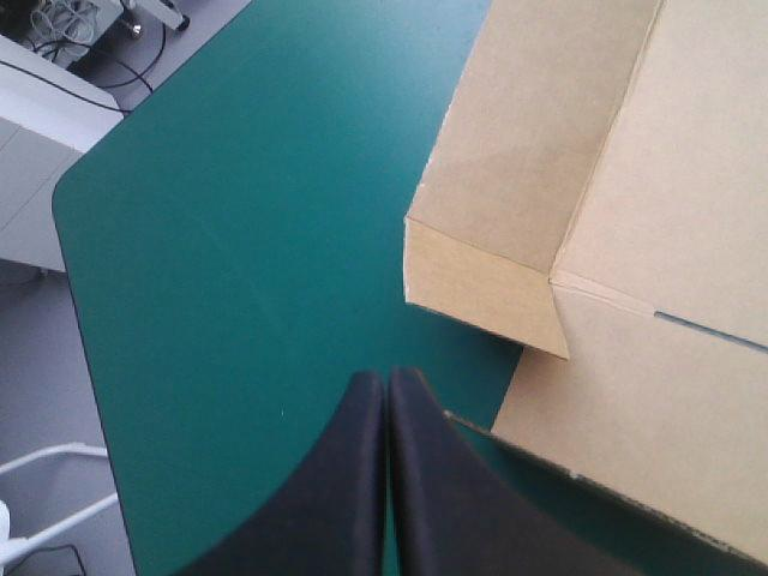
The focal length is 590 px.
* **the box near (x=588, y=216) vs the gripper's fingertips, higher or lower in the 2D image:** higher
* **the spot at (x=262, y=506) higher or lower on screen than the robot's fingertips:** lower
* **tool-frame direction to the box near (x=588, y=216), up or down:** down
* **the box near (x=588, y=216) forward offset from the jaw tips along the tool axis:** 24.7cm
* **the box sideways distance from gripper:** right: 12.9cm
